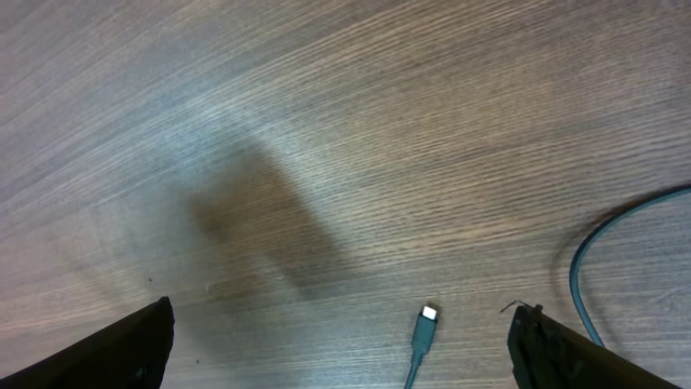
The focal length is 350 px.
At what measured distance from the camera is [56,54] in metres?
0.31

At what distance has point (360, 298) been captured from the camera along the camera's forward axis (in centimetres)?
23.7

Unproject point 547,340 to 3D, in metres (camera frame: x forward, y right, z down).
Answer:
(0.078, 0.046, 0.033)

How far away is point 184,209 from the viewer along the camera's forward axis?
0.28 metres

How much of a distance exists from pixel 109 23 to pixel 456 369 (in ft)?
1.22

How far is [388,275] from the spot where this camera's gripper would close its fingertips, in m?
0.14

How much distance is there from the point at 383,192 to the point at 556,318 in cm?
12.3

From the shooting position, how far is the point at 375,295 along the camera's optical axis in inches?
9.20

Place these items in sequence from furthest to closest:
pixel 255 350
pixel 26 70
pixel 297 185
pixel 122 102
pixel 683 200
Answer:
pixel 26 70 → pixel 122 102 → pixel 255 350 → pixel 297 185 → pixel 683 200

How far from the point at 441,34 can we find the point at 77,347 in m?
0.21

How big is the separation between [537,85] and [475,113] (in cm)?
3.5

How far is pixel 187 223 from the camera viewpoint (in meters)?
0.28

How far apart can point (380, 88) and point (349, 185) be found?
65mm

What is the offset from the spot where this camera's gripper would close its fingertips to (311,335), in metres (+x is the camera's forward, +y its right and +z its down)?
(0.157, -0.022, 0.067)

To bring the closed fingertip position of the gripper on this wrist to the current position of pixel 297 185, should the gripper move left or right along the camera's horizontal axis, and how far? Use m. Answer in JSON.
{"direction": "left", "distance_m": 0.031}

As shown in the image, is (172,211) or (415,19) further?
(172,211)

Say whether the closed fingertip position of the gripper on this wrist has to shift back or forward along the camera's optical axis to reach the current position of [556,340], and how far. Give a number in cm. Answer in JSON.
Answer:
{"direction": "back", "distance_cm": 1.9}

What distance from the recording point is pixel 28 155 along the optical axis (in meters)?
0.34

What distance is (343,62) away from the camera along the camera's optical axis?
0.23m

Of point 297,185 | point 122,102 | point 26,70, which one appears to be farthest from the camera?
point 26,70

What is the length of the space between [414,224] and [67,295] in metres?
0.34

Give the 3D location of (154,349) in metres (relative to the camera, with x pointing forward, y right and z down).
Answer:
(0.086, -0.046, 0.039)

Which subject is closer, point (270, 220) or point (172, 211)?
point (270, 220)

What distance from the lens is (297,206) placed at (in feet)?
0.81

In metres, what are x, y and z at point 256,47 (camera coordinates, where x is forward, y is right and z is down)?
(0.245, -0.060, -0.103)

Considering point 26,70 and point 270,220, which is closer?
point 270,220

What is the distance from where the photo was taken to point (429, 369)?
0.23m
